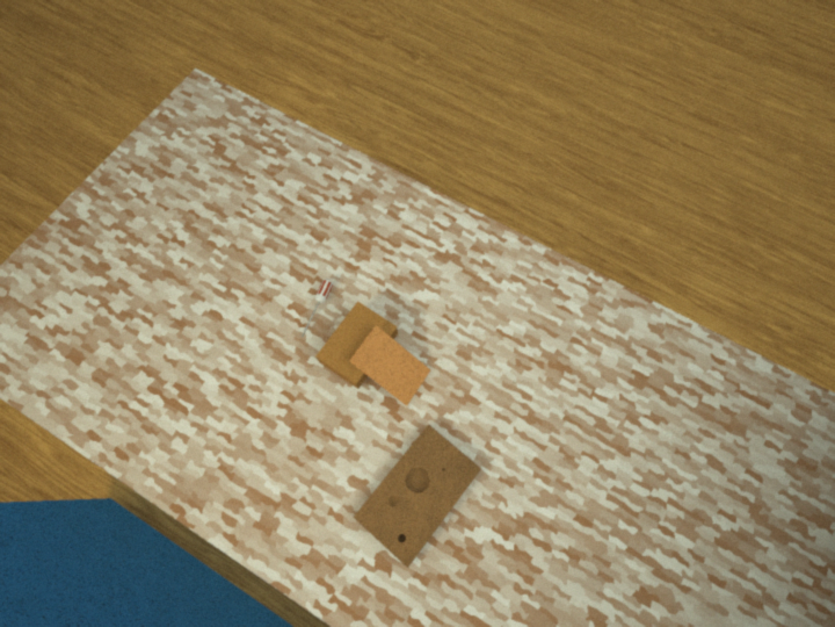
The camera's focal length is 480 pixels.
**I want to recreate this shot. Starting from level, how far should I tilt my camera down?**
70 deg.

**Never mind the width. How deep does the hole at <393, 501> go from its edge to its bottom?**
0.5 cm.

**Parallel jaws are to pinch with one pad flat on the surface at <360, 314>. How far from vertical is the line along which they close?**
0 deg.

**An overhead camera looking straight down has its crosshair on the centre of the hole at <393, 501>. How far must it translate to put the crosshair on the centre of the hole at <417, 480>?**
4.6 cm.

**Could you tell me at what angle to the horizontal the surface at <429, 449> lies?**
0 deg.

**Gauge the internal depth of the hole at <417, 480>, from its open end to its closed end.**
0.8 cm.

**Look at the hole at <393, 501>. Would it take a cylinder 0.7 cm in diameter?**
Yes.

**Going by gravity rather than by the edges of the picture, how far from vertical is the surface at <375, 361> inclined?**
62 deg.

